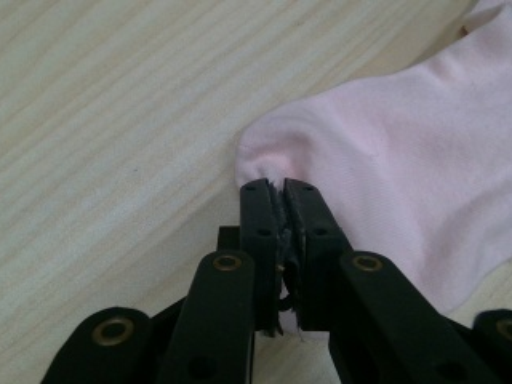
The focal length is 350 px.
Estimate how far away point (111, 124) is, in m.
0.12
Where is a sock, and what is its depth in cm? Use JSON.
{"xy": [428, 176], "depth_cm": 10.1}
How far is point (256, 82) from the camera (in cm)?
12.8
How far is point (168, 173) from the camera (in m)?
0.12
